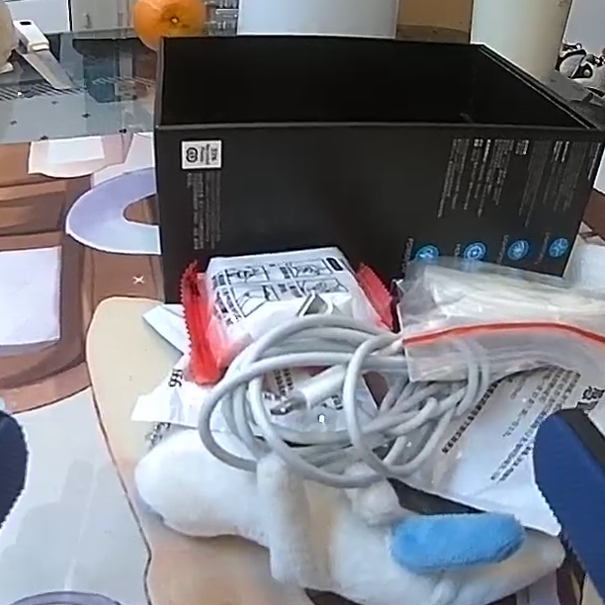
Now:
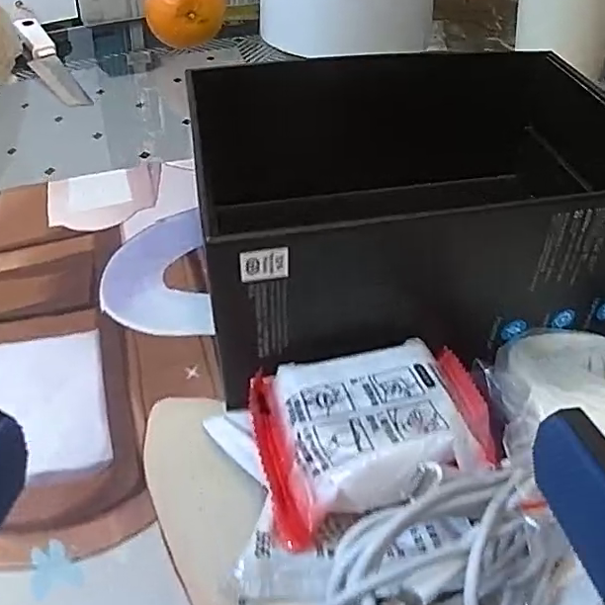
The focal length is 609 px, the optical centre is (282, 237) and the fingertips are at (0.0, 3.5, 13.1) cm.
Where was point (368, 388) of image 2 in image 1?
[283, 268]
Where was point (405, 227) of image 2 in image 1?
[322, 136]
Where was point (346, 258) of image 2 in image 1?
[271, 159]
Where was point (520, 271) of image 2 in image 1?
[428, 194]
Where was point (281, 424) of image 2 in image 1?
[206, 296]
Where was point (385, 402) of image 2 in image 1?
[296, 277]
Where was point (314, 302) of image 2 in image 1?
[246, 203]
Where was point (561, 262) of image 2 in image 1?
[466, 190]
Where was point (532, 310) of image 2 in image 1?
[444, 239]
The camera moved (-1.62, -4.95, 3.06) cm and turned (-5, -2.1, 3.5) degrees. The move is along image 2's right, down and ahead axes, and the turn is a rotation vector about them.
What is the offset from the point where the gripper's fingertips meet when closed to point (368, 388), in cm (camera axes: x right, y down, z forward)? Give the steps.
In image 1: (283, 268)
Lens distortion: small
Corrected for the turn = (283, 268) rotated by (5, 2.1, -3.5) degrees = (306, 214)
Disparity in y = 214 − 388 = -174 px
Pixels from centre = 214 − 237 = -23 px
Depth = (focal length × move down − pixels from centre × move ahead) ÷ disparity = (609 × (-4.95) − (-23) × 3.06) ÷ (-174) = (-3014.55 − (-70.38)) ÷ (-174) = -2944.17 ÷ (-174) = 16.9 cm
Right of the camera = (x − centre x) × depth ÷ focal length = (368 − 282) × 16.9 ÷ 609 = 2.4 cm
Down from the camera = (y − centre y) × depth ÷ focal length = (388 − 237) × 16.9 ÷ 609 = 4.2 cm
Offset = (right, down, depth) − fingertips = (2.4, 4.2, 16.9) − (0.0, 3.5, 13.1) = (2.4, 0.7, 3.8) cm
Between the fingers? no
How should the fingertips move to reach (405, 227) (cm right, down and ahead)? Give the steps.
In image 1: (322, 136)
Lens distortion: small
Corrected for the turn = (322, 136) rotated by (5, 2.1, -3.5) degrees = (337, 77)
Disparity in y = 77 − 227 = -150 px
Pixels from centre = 77 − 237 = -160 px
Depth = (focal length × move down − pixels from centre × move ahead) ÷ disparity = (609 × (-4.95) − (-160) × 3.06) ÷ (-150) = (-3014.55 − (-489.6)) ÷ (-150) = -2524.95 ÷ (-150) = 16.8 cm
Right of the camera = (x − centre x) × depth ÷ focal length = (405 − 282) × 16.8 ÷ 609 = 3.4 cm
Down from the camera = (y − centre y) × depth ÷ focal length = (227 − 237) × 16.8 ÷ 609 = -0.3 cm
Offset = (right, down, depth) − fingertips = (3.4, -0.3, 16.8) − (0.0, 3.5, 13.1) = (3.4, -3.8, 3.7) cm
Between the fingers? no
